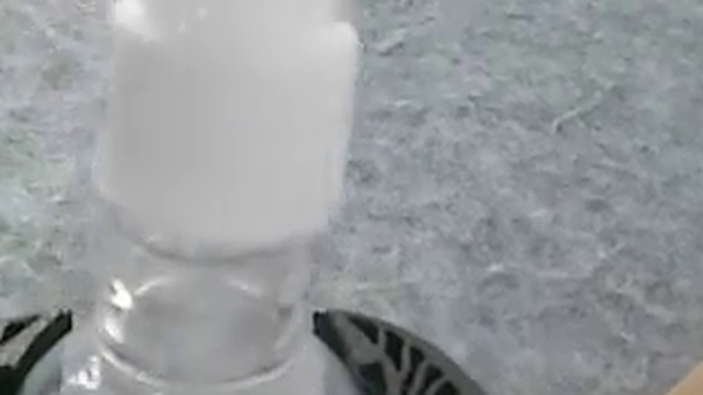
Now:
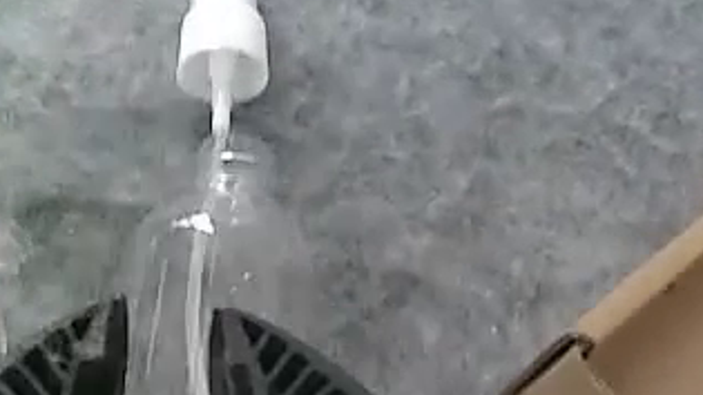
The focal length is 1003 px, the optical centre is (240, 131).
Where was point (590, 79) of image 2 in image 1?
[580, 248]
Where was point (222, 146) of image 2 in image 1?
moved
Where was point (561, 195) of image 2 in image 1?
[560, 361]
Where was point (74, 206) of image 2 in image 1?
hidden
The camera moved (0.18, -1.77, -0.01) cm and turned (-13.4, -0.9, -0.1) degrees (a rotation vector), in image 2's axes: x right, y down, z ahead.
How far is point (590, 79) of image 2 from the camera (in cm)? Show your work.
In image 1: (580, 248)
Lens distortion: small
Without the rotation = (580, 248) rotated by (13.4, 0.9, 0.1) degrees = (598, 13)
Parallax in y = 13 - 79 = -66 px
Pixels from centre = 13 - 131 = -118 px
Depth = (focal length * move down - pixels from centre * move ahead) / parallax = (1003 * (-1.77) - (-118) * (-0.01)) / (-66) = (-1775.31 - 1.18) / (-66) = -1776.49 / (-66) = 26.9 cm
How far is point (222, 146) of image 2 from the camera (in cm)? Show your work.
In image 1: it moved, so can't triangulate
Depth by eye: about 23.9 cm
